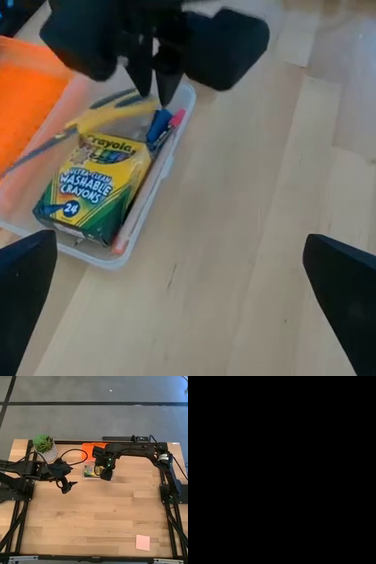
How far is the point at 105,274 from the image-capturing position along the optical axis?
29.9 cm

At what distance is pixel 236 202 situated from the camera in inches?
13.66

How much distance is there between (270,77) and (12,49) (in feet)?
1.071

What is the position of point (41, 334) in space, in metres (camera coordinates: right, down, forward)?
(-0.123, 0.123, 0.269)

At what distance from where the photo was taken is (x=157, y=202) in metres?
0.339

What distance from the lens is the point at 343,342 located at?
0.094 metres

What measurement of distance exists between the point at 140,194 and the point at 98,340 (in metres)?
0.131

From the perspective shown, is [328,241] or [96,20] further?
[96,20]

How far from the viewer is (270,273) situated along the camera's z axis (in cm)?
31.4

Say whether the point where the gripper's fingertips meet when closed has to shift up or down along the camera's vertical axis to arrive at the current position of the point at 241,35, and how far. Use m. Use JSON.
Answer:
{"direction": "up", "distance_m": 0.121}

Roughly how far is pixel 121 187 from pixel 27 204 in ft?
0.349

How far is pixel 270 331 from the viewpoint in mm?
290

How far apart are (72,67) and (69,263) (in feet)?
0.570

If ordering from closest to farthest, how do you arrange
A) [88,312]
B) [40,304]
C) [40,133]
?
[40,304]
[88,312]
[40,133]

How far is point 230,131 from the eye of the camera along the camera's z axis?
0.390 metres

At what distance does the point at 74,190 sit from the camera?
29.5 centimetres

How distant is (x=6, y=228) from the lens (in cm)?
29.3

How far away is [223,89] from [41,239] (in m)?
0.179

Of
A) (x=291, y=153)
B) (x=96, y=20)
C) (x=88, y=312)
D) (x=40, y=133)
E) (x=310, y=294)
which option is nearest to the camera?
(x=96, y=20)

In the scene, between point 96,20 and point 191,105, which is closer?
point 96,20

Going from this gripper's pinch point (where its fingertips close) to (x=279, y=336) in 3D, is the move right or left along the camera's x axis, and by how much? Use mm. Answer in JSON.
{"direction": "right", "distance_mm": 77}

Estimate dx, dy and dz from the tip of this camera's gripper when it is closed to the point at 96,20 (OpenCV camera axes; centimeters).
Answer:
(-5.4, -12.3, 9.3)

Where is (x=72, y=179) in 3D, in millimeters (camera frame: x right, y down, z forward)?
(-106, -8, 300)

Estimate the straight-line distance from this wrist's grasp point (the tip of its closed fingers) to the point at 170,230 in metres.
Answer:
0.217

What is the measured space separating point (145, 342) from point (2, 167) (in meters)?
0.229

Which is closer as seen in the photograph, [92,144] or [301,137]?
[92,144]

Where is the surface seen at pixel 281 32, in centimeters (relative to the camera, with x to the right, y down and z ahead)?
(12.7, -21.4, 48.3)
